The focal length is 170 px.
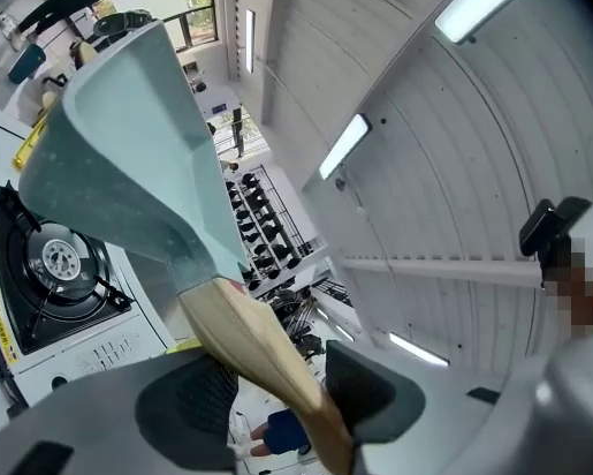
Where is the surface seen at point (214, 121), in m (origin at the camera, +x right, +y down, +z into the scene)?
(-2.726, -4.130, 5.211)

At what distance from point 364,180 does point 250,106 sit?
3497 mm

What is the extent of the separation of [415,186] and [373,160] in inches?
23.95

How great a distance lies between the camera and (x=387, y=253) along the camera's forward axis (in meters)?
2.618

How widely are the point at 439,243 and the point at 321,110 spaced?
232.1 cm

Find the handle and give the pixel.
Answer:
(255, 352)

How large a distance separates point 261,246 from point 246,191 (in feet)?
3.507

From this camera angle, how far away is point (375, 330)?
3965mm

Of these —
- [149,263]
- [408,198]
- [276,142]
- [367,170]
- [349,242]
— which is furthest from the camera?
[276,142]

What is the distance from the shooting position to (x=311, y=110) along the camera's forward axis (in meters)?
2.472

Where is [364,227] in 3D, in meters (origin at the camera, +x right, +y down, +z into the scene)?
(1.135, -0.176, 2.865)

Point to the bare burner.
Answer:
(58,259)

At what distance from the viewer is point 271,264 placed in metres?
3.151

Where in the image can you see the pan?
(139, 149)

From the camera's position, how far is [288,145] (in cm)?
371.4

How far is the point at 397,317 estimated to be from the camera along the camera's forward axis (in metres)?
2.971

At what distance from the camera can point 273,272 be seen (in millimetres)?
3081

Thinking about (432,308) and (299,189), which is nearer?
(432,308)

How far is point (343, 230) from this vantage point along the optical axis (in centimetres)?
352.2

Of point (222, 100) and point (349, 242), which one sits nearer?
point (349, 242)
